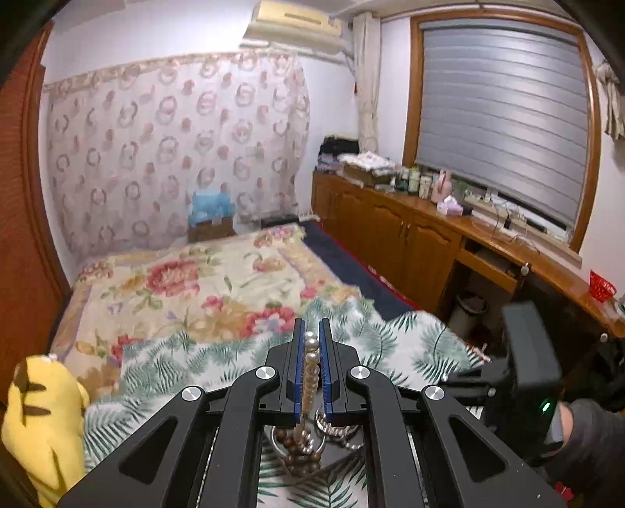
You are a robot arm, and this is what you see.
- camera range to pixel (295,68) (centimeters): 156
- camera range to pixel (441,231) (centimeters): 123
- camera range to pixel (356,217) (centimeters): 184
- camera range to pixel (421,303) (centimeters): 146
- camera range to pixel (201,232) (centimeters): 166
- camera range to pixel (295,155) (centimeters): 199
